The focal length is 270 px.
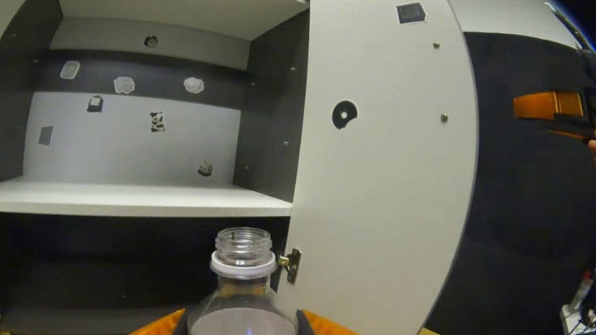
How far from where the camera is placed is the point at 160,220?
1.502ft

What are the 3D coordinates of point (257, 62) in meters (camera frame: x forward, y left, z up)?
(0.568, 0.081, 0.280)

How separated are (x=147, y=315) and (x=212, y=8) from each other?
2.100 feet

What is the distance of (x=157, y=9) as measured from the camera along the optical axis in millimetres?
415

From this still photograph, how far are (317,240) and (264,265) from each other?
0.232m

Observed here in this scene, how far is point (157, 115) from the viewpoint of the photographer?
1.609ft

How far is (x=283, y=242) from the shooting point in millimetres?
376

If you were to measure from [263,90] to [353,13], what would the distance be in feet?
0.896

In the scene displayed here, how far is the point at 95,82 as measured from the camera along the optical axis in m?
0.400

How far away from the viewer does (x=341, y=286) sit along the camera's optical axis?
273mm

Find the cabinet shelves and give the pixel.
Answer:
(130,197)

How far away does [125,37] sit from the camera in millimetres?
426

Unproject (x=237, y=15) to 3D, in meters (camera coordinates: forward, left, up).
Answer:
(0.477, 0.106, 0.381)

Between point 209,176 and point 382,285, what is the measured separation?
1.509 ft

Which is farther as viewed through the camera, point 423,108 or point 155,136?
point 155,136

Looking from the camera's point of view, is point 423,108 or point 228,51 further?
point 228,51

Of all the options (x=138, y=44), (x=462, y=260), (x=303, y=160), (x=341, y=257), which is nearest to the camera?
(x=341, y=257)

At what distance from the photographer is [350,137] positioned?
310mm
